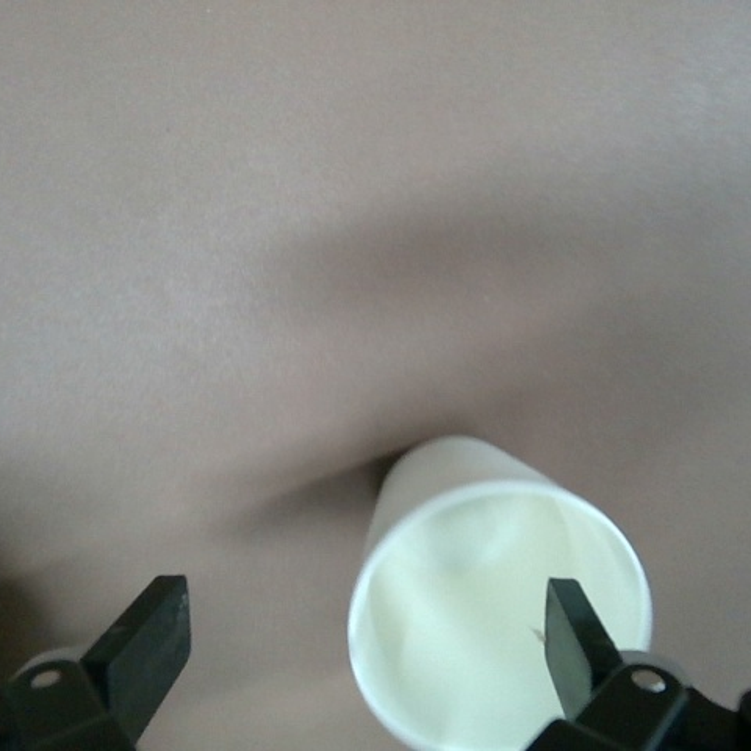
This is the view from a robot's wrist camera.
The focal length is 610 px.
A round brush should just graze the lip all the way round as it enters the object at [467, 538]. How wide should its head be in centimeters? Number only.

7.1

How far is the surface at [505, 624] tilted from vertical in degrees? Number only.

12

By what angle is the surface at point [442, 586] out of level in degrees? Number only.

76

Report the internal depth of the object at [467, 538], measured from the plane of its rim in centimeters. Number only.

7.4

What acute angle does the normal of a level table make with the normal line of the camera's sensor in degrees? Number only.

10

